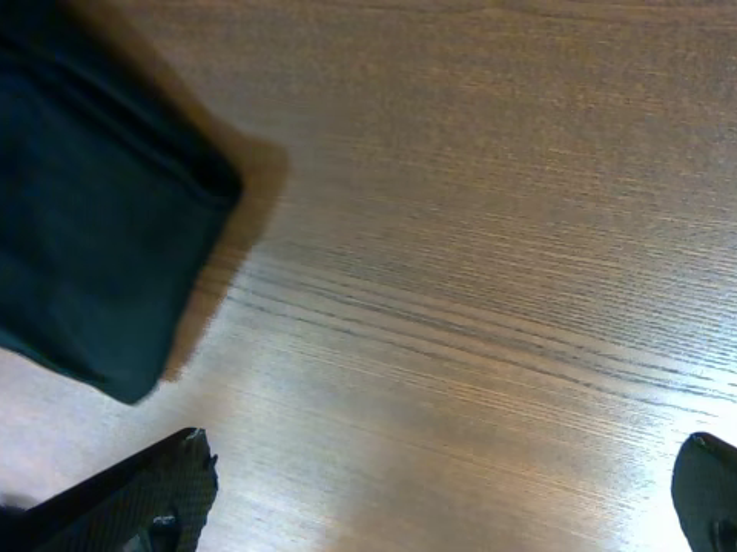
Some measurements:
Input: Compute the distance along the gripper's forward axis from the finger tips to the black garment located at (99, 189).
Output: Roughly 22.9cm.
Input: How far left or right of the fingertips is the black garment?
Output: Looks like 21.7cm left.
